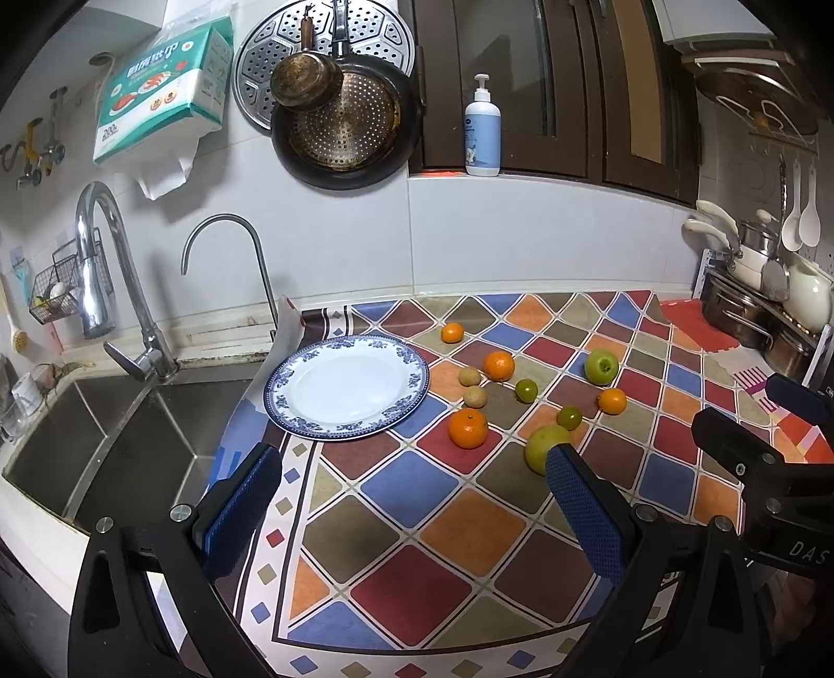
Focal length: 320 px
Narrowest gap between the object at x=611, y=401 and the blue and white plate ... 0.214 m
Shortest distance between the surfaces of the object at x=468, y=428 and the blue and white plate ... 0.057 m
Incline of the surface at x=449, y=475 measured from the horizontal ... 0°
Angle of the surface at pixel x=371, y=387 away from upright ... 88°
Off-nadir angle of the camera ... 60°
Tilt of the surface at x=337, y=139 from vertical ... 5°
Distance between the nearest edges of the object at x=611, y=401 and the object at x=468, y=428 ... 0.153 m
